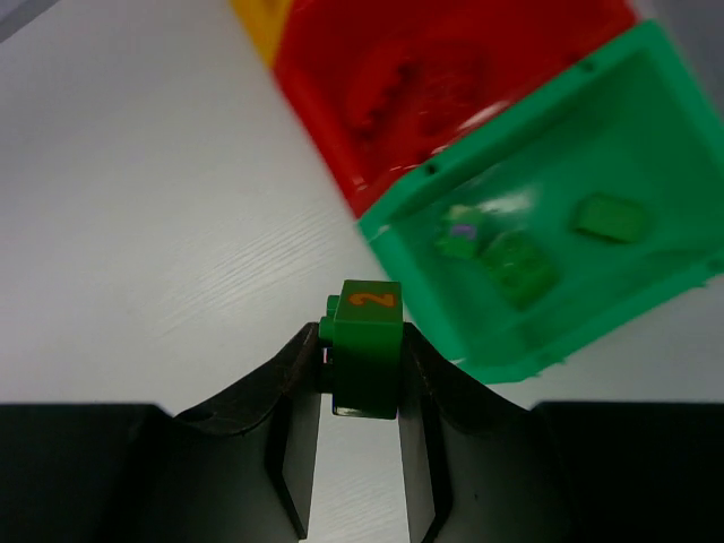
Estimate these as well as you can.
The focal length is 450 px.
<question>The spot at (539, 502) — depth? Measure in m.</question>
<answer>Roughly 0.034 metres.</answer>
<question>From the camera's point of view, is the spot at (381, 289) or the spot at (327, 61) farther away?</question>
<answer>The spot at (327, 61).</answer>
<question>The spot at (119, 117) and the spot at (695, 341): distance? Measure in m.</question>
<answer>Roughly 0.454 metres.</answer>
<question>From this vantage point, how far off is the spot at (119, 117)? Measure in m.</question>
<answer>Roughly 0.367 metres.</answer>
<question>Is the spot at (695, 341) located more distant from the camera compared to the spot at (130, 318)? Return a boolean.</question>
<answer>False</answer>
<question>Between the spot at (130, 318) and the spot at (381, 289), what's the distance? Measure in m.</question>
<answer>Roughly 0.301 metres.</answer>
